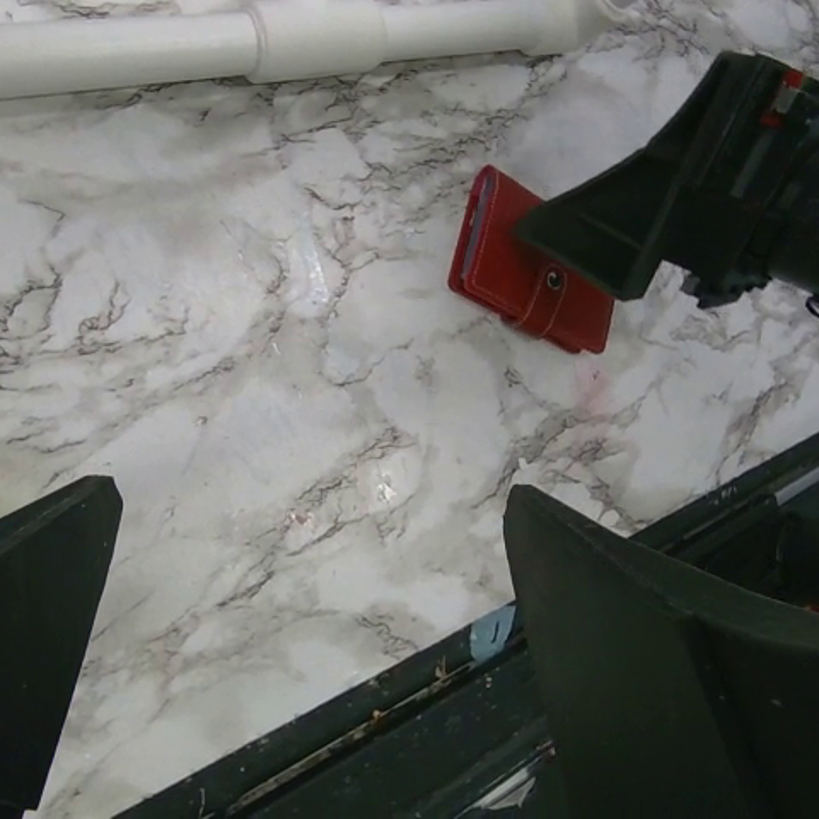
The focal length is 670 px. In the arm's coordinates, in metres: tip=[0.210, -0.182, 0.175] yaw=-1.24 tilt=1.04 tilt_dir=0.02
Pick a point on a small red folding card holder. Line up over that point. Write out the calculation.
Small red folding card holder: at (545, 299)
Going straight down, the gripper lands at: (147, 490)
Offset right in the picture ≈ 0.211 m
Offset up in the picture ≈ 0.105 m
Picture right, in the arm's axes = (cos(yaw), sin(yaw)) = (cos(-1.24), sin(-1.24)) = (0.325, -0.946)
Picture up, in the arm's axes = (-sin(yaw), cos(yaw)) = (0.946, 0.325)
Move = offset right × picture right + offset up × picture up = 0.211 × (0.325, -0.946) + 0.105 × (0.946, 0.325) = (0.168, -0.165) m
Target = tip + move = (0.210, -0.182) + (0.168, -0.165) = (0.378, -0.347) m
Length of the move = √(0.168² + (-0.165)²) = 0.235 m
Lined up already (within 0.02 m)? 0.235 ≥ 0.02, so no
